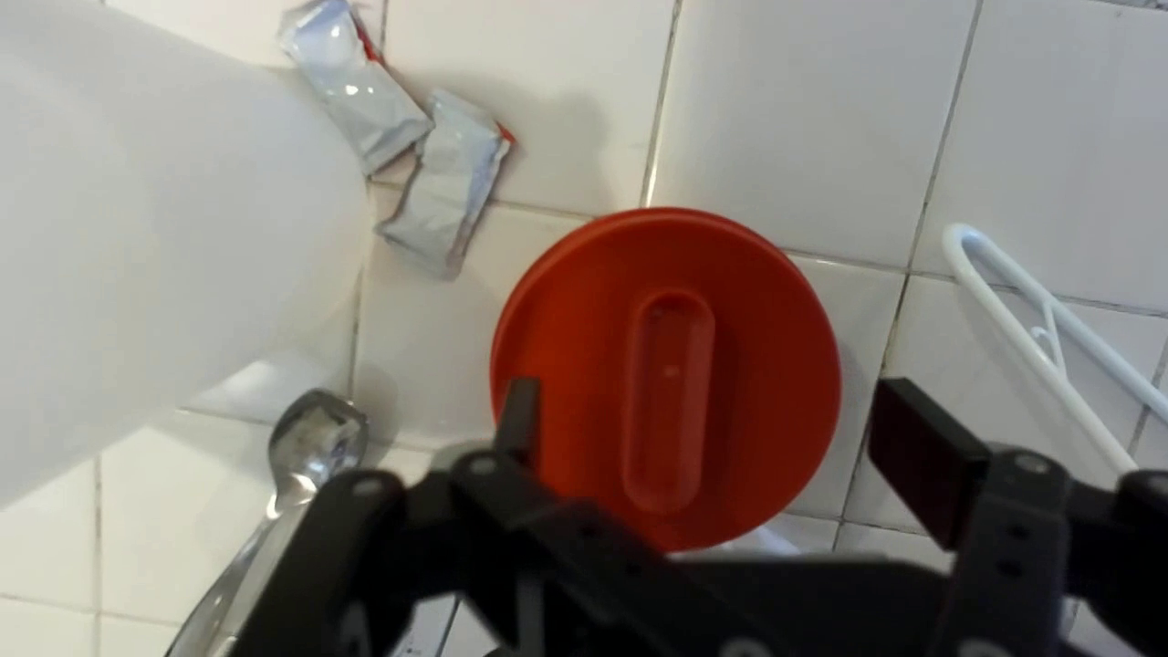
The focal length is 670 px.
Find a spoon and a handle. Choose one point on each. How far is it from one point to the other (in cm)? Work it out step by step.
Spoon: pixel (318, 441), depth ~ 27.2 cm
Handle: pixel (671, 340), depth ~ 20.8 cm
Offset in the image plane ~ 14.2 cm
Depth offset = 27.2 - 20.8 = 6.4 cm
Total distance = sqrt(offset in the image plane**2 + depth offset**2) = sqrt(14.2**2 + 6.4**2) = 15.6 cm
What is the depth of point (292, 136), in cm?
22.6
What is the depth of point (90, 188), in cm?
13.0
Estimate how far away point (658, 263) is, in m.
0.208
